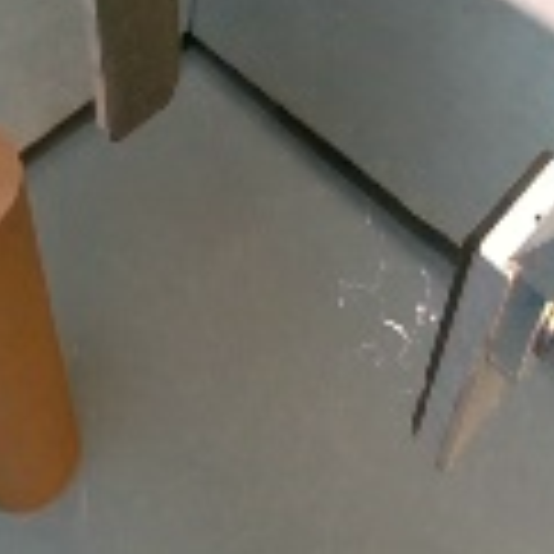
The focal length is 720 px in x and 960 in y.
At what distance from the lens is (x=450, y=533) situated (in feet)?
0.85

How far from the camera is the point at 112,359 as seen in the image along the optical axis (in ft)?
0.96

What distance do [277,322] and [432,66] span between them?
112mm

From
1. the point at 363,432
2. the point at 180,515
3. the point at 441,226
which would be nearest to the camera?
the point at 180,515

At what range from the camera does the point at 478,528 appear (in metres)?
0.26

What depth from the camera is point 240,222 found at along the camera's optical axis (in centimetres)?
34.0

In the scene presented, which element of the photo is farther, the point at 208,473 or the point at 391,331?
the point at 391,331

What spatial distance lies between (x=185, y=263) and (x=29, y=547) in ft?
0.39

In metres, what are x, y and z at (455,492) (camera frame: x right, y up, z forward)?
(0.067, -0.061, 0.269)

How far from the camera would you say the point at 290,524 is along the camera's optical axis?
25.7 centimetres

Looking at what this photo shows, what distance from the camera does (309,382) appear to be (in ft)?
0.96

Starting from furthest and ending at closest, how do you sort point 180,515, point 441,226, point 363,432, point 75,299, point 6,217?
point 441,226 > point 75,299 > point 363,432 > point 180,515 > point 6,217

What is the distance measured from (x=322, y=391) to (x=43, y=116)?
0.17 m

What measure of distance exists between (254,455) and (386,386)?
6.0 centimetres

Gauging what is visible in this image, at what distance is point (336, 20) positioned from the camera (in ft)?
1.17

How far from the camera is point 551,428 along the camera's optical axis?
0.29 metres

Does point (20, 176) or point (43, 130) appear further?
point (43, 130)

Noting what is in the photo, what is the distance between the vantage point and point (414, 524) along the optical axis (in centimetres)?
26.1

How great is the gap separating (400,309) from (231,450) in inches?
3.64

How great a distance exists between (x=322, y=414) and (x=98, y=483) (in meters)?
0.09

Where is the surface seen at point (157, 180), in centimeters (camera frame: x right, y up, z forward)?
(-5.8, 3.5, 35.3)

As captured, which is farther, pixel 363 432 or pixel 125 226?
pixel 125 226

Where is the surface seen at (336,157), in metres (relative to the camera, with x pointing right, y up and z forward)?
(0.029, 0.044, 0.369)
